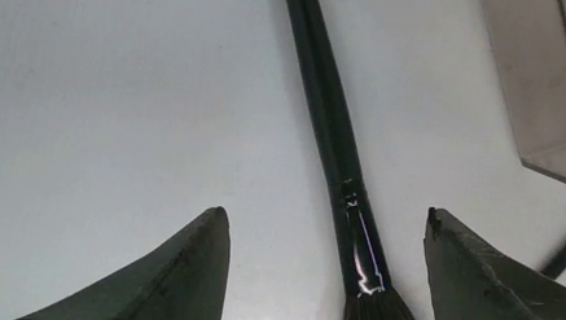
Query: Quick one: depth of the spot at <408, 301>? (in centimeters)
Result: 22.2 cm.
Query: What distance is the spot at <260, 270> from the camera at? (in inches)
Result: 8.8 in.
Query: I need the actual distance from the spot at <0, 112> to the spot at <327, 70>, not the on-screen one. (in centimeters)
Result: 12.4 cm.
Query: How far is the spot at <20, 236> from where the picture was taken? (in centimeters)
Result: 22.3 cm.
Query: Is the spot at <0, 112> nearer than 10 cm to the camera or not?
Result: No.
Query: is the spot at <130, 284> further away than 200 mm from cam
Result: No.
